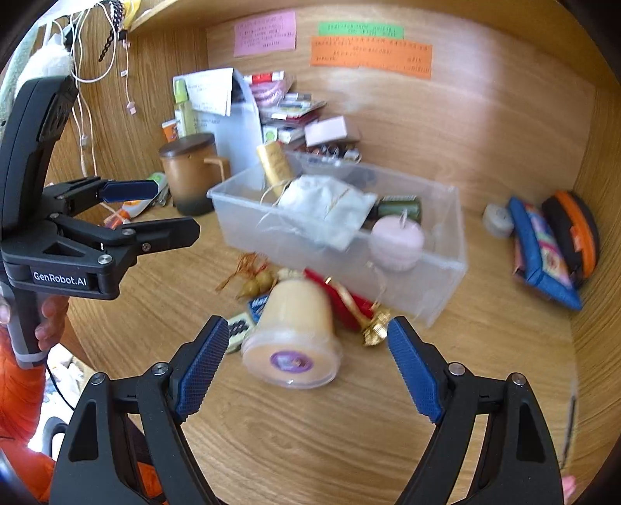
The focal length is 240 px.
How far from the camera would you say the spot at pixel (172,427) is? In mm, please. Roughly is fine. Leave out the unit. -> 45
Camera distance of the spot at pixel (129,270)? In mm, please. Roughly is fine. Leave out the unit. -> 261
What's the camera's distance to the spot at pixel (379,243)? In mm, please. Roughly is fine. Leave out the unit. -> 173
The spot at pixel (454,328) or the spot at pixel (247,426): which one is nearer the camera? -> spot at pixel (247,426)
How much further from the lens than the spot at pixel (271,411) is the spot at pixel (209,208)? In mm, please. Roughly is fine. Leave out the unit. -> 188
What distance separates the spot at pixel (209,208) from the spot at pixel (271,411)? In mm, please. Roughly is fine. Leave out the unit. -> 298
